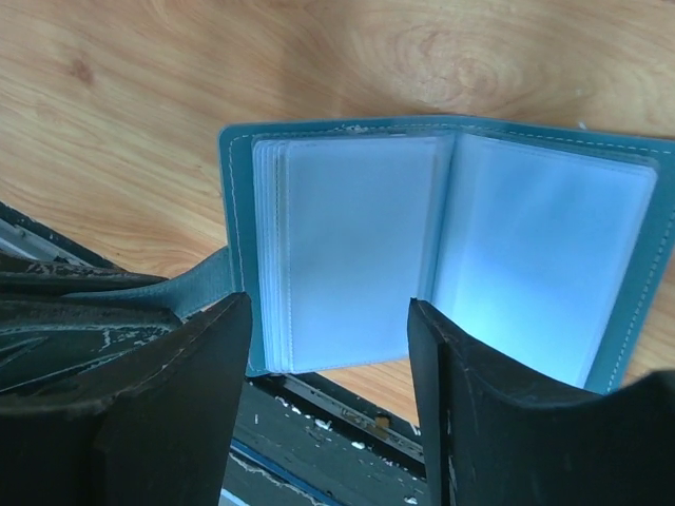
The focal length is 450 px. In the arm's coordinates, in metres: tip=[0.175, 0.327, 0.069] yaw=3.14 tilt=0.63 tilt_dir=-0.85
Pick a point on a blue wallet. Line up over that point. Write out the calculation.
Blue wallet: at (503, 220)
Spot straight below the gripper: (355, 278)
Offset right in the image ≈ 0.047 m
Offset up in the image ≈ 0.021 m
Image right, in the arm's axes = (cos(yaw), sin(yaw)) = (cos(3.14), sin(3.14)) = (-1.000, 0.002)
Image up, in the arm's axes = (-sin(yaw), cos(yaw)) = (-0.002, -1.000)
Move = offset right * image right + offset up * image up = 0.047 * (-1.000, 0.002) + 0.021 * (-0.002, -1.000) = (-0.047, -0.021) m
Target = tip + move = (0.175, 0.327) + (-0.047, -0.021) = (0.128, 0.306) m
Length of the move = sqrt((-0.047)^2 + (-0.021)^2) = 0.051 m
Lined up to begin with (within 0.02 m)? 0.051 >= 0.02, so no
